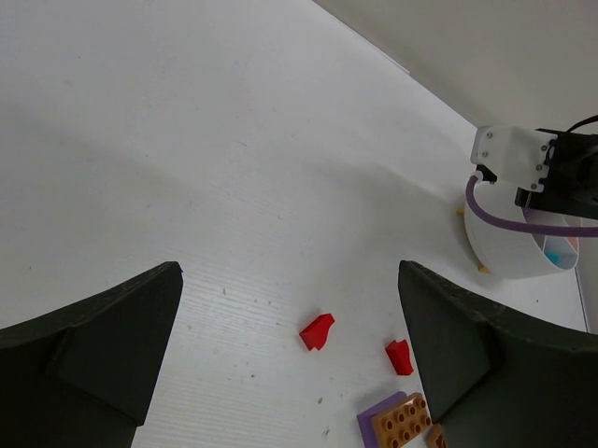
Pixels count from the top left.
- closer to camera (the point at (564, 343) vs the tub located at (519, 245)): the point at (564, 343)
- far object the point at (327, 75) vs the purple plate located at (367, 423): the point at (327, 75)
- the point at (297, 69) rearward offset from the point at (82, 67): 14.3 cm
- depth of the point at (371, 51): 54.2 cm
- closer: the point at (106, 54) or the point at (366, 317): the point at (106, 54)
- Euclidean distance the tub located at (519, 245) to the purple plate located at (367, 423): 29.0 cm
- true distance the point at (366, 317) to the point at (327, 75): 30.6 cm
